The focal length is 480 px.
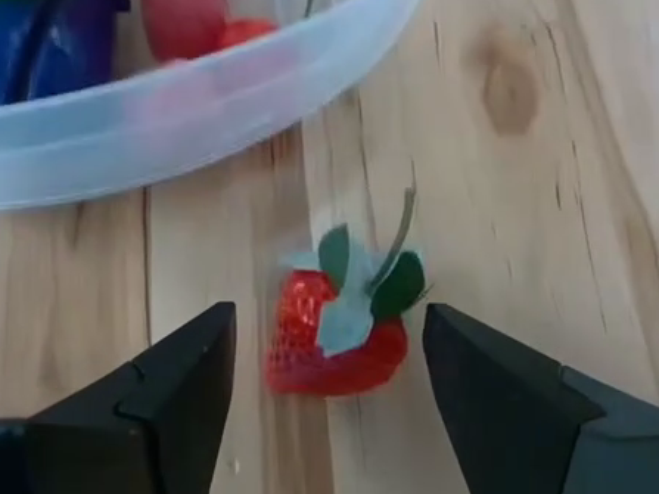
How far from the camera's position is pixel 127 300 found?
123 mm

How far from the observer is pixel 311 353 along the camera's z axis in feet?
0.331

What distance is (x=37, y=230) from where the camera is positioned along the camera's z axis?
0.411ft

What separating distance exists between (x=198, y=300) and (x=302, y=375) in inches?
1.49

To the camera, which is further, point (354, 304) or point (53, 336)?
point (53, 336)

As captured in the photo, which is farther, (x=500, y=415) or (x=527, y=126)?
(x=527, y=126)

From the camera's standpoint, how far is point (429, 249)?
13.4 centimetres

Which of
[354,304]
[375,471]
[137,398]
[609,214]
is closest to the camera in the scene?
[137,398]

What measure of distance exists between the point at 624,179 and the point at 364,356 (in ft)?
0.338

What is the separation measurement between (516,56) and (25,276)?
0.525 ft

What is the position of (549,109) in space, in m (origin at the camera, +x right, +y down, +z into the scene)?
(0.067, -0.042, 0.150)

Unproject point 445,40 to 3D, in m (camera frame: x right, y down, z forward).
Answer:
(0.037, -0.065, 0.153)

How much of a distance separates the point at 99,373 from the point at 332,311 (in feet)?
0.216

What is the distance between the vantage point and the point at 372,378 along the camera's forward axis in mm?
105

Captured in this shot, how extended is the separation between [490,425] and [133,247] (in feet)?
0.318

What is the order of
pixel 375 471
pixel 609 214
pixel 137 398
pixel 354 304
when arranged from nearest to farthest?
pixel 137 398, pixel 354 304, pixel 375 471, pixel 609 214

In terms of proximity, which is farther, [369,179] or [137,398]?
[369,179]

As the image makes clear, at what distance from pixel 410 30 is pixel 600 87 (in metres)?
0.063

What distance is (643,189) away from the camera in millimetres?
148

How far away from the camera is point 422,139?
143mm

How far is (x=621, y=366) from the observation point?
0.440ft

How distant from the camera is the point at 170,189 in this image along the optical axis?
131mm

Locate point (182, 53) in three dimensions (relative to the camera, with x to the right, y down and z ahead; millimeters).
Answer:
(-38, -50, 120)
